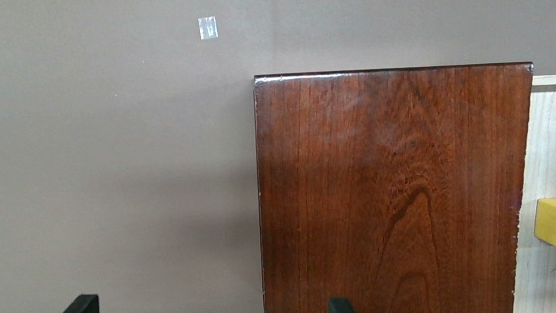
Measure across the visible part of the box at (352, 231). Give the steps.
Actual span ~ 25.4 cm
Edges: (261, 235), (517, 224)
Span in pixels = sqrt((517 - 261)**2 + (235 - 224)**2) = 256 px
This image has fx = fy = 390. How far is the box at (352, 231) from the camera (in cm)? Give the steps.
Depth = focal length * actual span / span in pixels = 390 * 25.4 / 256 = 38.7 cm
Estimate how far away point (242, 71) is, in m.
0.560
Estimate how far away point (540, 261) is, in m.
0.488
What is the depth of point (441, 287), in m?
0.393
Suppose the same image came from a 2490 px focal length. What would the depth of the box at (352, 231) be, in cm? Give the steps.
Depth = focal length * actual span / span in pixels = 2490 * 25.4 / 256 = 247.1 cm
